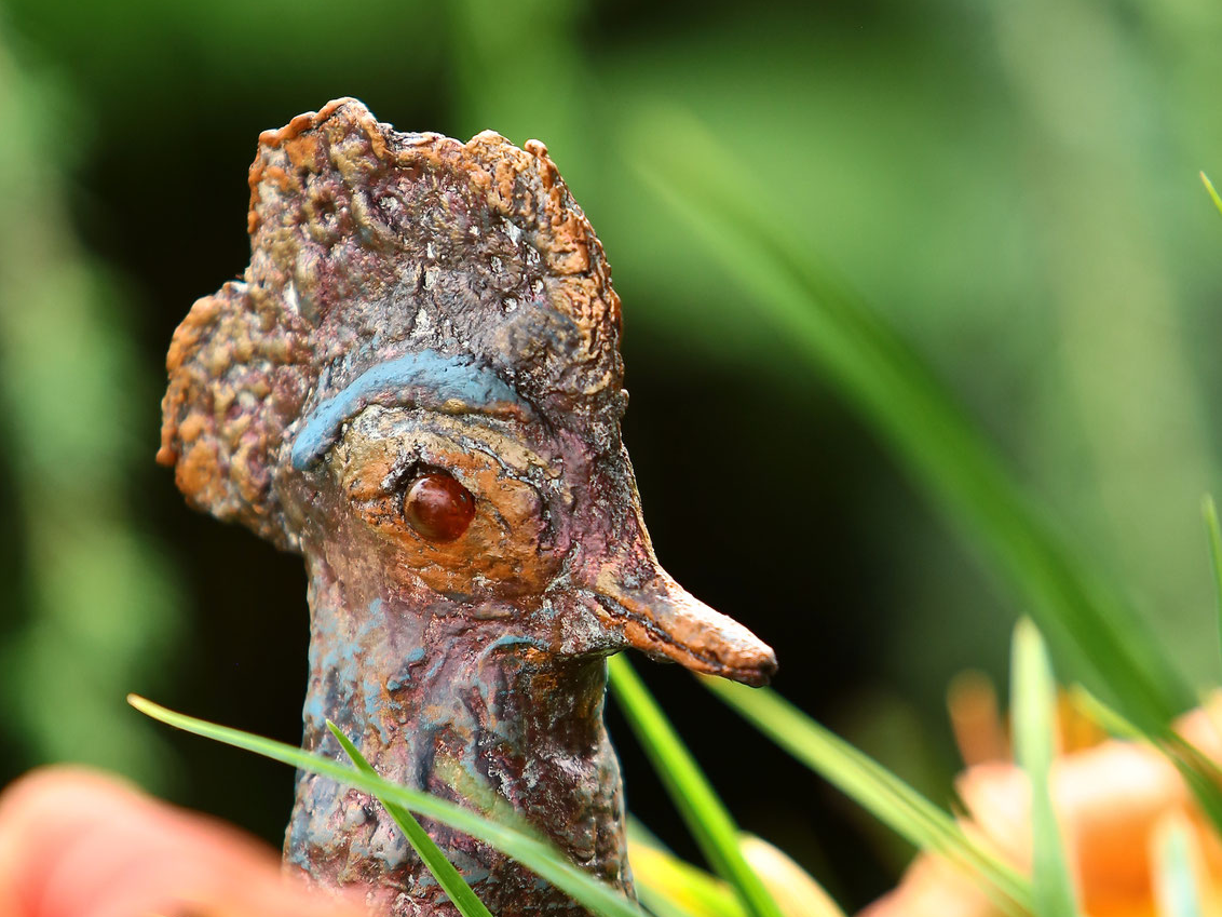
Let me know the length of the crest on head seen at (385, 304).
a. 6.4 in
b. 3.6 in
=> b.
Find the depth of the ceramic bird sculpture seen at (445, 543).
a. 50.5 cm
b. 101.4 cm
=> a.
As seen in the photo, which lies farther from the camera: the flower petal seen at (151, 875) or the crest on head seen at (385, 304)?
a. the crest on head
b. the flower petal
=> a.
